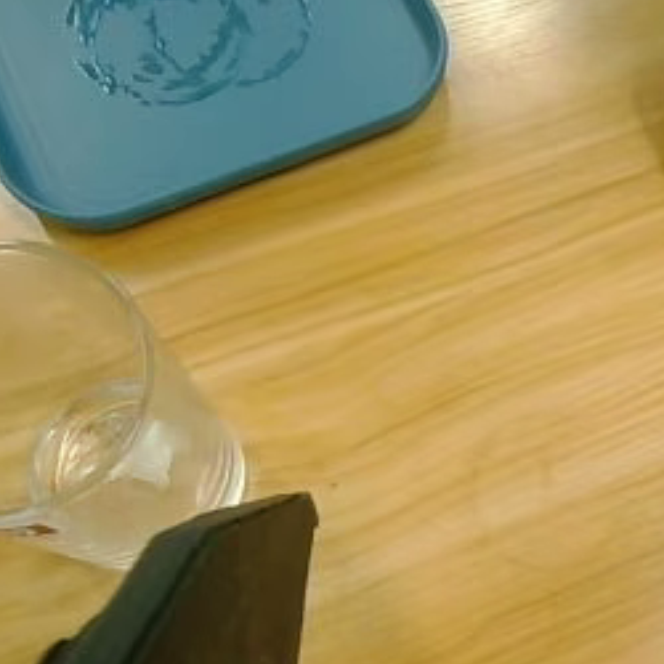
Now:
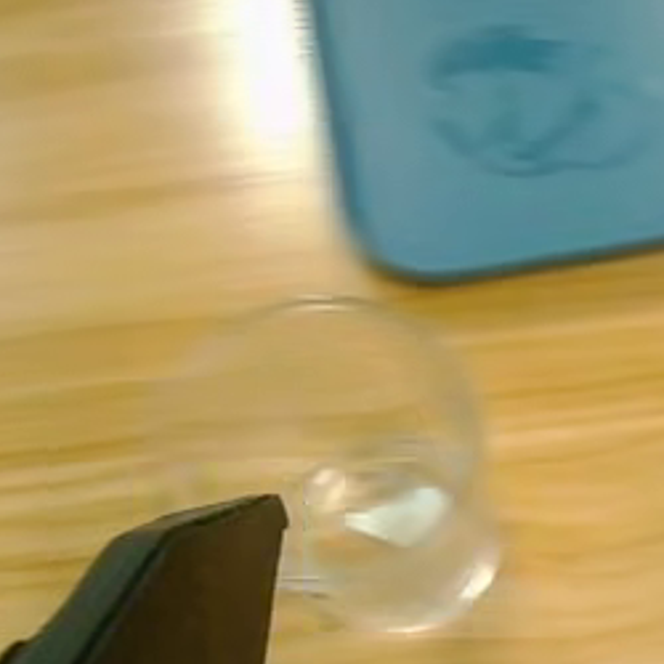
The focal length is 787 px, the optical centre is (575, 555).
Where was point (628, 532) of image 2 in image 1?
[367, 426]
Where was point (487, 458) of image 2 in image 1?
[211, 387]
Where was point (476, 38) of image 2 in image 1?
out of view
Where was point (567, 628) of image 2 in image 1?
[329, 526]
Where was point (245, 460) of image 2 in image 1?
out of view
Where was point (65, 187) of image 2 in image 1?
out of view
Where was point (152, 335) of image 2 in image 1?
out of view
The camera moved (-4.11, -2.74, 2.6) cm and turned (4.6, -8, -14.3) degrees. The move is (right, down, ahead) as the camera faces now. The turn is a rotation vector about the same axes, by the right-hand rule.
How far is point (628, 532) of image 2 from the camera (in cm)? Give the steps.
In image 1: (367, 426)
Lens distortion: small
Without the rotation = (367, 426) rotated by (-4.6, 8, 14.3) degrees = (511, 460)
Shift in x = 511 - 628 = -117 px
Pixels from centre = 511 - 575 = -64 px
Depth = (focal length * move right - pixels from centre * move ahead) / shift = (787 * (-4.11) - (-64) * 2.6) / (-117) = (-3234.57 - (-166.4)) / (-117) = -3068.17 / (-117) = 26.2 cm
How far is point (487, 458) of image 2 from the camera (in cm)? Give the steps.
In image 1: (211, 387)
Lens distortion: small
Without the rotation = (211, 387) rotated by (-4.6, 8, 14.3) degrees = (382, 392)
Shift in x = 382 - 487 = -105 px
Pixels from centre = 382 - 575 = -193 px
Depth = (focal length * move right - pixels from centre * move ahead) / shift = (787 * (-4.11) - (-193) * 2.6) / (-105) = (-3234.57 - (-501.8)) / (-105) = -2732.77 / (-105) = 26.0 cm
